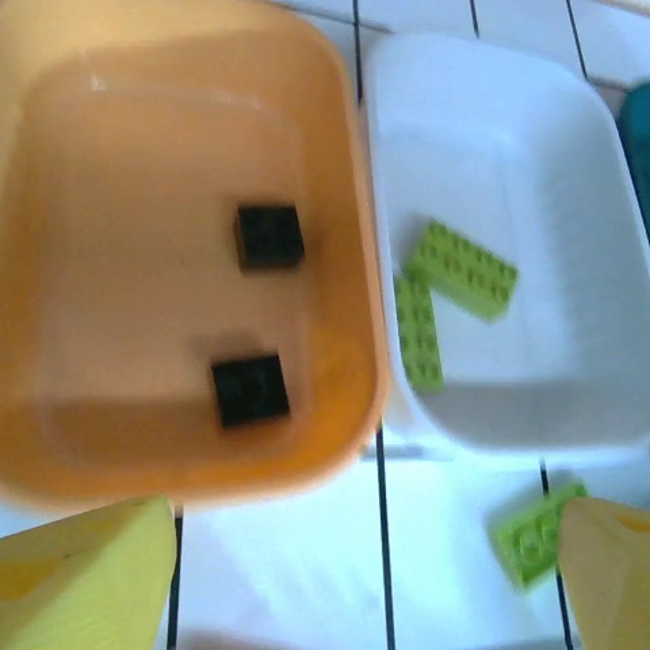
Relative to the gripper's fingertips, which is closer, the green brick at pixel <465, 271> or the orange tray at pixel <125, 121>?
Answer:
the green brick
State which side of the image the white container at pixel <492, 142> should be moved toward to align with the gripper.
Answer:
left
If the green brick at pixel <465, 271> were slid to the white container at pixel <492, 142>, which way would it move in the image, down or up?
Answer:
up
Can you tell me whether moving the gripper 20 cm forward would bring its fingertips beyond the white container at pixel <492, 142>?
Answer:
no
